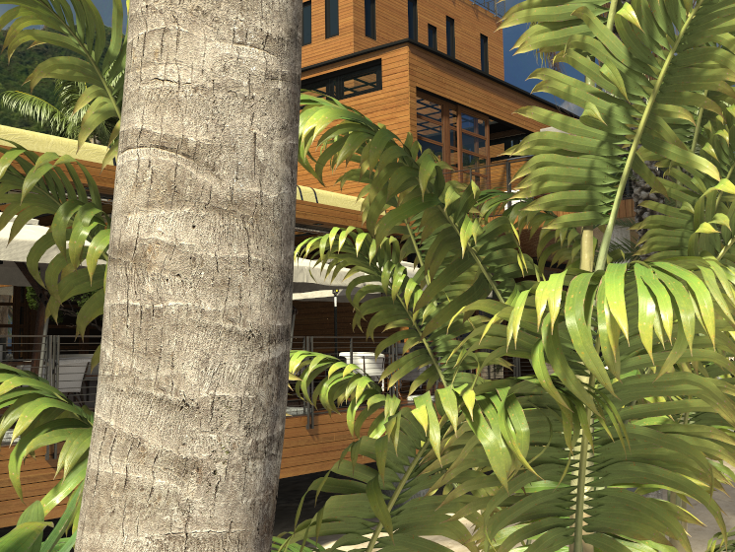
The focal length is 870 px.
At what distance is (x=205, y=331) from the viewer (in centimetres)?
175

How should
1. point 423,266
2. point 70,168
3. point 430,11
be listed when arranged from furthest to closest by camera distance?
1. point 430,11
2. point 423,266
3. point 70,168

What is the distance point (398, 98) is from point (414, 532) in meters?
15.2

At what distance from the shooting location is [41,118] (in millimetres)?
38975

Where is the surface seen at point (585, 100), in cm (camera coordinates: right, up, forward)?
(84, 68, 333)

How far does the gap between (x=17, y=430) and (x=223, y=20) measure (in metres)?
1.86

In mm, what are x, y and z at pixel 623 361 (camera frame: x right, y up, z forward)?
(787, -262, 2663)

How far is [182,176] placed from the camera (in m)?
1.78

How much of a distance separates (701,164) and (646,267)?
66.6 inches

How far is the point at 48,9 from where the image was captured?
127 inches

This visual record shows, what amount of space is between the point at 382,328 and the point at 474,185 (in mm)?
14765

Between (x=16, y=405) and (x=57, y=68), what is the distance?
1325 millimetres

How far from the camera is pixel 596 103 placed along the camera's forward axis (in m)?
3.34

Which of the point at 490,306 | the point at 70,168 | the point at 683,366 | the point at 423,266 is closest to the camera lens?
the point at 490,306

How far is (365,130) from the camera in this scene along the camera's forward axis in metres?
3.17

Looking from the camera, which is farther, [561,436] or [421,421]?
[561,436]

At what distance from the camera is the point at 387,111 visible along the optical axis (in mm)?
17898

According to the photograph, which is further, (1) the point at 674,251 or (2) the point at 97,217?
(1) the point at 674,251

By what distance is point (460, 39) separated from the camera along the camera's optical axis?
114 ft

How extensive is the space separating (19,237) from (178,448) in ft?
23.6

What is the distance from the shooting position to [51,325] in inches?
752

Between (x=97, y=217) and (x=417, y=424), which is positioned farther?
(x=97, y=217)

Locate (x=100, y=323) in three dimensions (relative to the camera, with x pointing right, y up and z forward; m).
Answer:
(-6.04, -1.08, 20.10)
